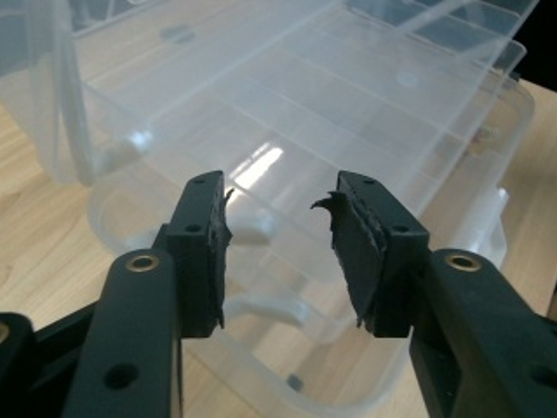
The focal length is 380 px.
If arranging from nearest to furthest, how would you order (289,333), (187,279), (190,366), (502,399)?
1. (502,399)
2. (187,279)
3. (190,366)
4. (289,333)

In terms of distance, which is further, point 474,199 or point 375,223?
point 474,199

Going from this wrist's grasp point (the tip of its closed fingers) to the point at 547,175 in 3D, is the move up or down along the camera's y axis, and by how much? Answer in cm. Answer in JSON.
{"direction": "up", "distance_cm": 3.2}

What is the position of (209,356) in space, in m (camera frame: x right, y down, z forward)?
(-0.049, 0.104, 0.263)

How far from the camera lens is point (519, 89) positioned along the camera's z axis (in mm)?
331

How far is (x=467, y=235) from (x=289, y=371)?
0.480 ft

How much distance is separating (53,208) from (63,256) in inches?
2.14

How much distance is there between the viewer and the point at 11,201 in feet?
1.06

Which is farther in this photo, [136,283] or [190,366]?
[190,366]

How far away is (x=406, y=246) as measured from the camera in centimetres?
8.0

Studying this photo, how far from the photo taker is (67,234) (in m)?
0.31

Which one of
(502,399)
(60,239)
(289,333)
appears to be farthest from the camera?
(60,239)

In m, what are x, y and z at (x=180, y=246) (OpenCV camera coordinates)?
(-0.021, 0.008, 0.078)

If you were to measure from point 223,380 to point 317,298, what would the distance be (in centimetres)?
9.4

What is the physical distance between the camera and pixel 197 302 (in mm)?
81

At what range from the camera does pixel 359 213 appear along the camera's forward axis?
9.6cm

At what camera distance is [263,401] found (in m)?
0.25

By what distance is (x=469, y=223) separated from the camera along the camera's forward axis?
0.24m

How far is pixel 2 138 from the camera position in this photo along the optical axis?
1.198 feet

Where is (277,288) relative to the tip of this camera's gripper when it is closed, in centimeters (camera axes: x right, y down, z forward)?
(0.1, 6.7, 19.0)

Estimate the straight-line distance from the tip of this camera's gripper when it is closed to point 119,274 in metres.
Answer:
0.05

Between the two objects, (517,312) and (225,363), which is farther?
(225,363)

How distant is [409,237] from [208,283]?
43 mm

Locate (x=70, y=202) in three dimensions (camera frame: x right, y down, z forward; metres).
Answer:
(-0.187, -0.006, 0.327)

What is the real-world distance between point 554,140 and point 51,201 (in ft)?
1.79

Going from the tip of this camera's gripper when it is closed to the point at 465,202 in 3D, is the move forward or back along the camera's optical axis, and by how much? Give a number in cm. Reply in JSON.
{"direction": "forward", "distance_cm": 16.3}
